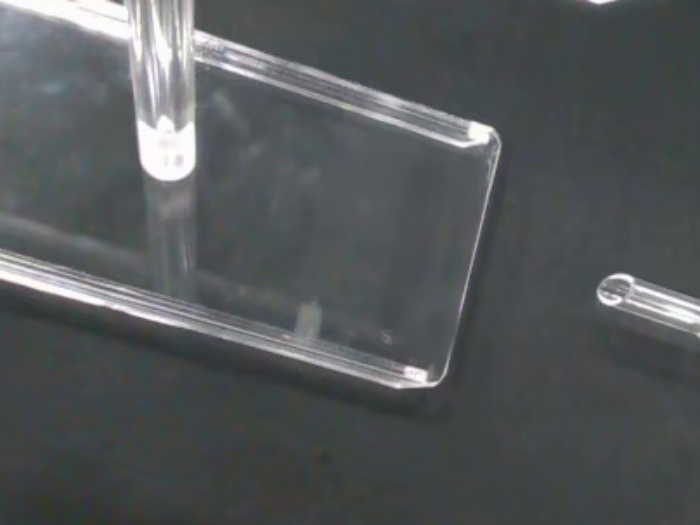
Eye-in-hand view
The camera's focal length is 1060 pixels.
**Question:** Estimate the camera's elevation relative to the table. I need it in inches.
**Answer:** 12.1 in

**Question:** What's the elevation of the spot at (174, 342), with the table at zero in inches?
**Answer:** 0.0 in

